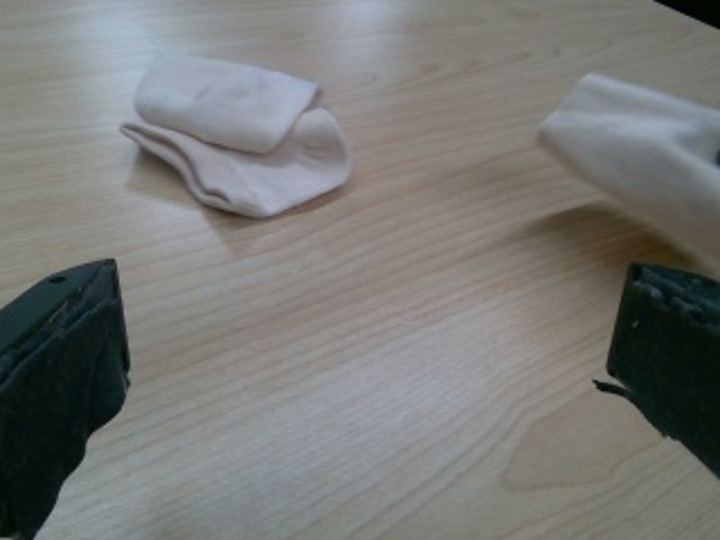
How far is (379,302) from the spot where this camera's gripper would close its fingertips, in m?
0.065

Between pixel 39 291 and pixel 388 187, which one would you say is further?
pixel 388 187

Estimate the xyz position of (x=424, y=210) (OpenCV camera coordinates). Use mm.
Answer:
(28, -26, 220)

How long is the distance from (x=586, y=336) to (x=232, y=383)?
0.421 feet

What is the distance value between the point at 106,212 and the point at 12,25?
18.2cm

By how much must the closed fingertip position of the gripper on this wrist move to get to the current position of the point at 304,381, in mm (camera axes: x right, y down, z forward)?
(-17, 27, 37)

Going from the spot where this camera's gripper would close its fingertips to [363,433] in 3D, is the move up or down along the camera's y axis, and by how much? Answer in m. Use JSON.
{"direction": "down", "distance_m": 0.040}

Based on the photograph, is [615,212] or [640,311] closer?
[640,311]

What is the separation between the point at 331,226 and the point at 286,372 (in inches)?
2.81

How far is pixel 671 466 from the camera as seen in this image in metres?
0.156

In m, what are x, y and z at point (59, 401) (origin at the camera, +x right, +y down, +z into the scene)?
(-0.043, 0.019, 0.066)

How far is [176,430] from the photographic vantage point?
0.133 m

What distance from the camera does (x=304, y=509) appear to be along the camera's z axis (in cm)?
12.6

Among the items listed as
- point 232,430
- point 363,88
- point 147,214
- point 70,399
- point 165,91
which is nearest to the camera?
point 70,399

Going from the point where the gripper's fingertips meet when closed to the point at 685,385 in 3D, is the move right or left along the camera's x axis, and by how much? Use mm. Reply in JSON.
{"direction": "right", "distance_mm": 50}

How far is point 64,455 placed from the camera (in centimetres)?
6.7

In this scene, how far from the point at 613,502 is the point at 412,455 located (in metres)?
0.058

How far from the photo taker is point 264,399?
14.4cm

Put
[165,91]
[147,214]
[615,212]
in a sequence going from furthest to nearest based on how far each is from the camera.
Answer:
[615,212], [165,91], [147,214]

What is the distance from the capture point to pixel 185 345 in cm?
15.1

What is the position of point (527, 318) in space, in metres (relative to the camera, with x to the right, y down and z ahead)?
(0.062, 0.018, 0.187)

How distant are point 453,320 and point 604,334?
5.8 centimetres

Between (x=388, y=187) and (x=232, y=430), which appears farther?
(x=388, y=187)

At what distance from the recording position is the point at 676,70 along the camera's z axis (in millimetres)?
394

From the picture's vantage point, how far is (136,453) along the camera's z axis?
126mm

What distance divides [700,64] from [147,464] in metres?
0.487

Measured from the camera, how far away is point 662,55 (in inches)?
16.26
